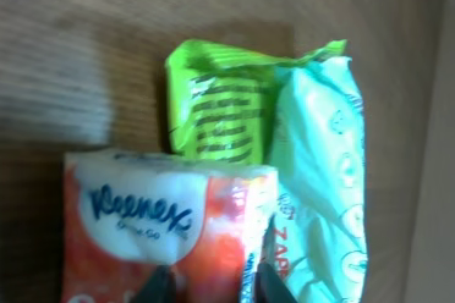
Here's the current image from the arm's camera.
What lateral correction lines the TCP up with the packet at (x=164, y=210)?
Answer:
1.1 cm left, roughly.
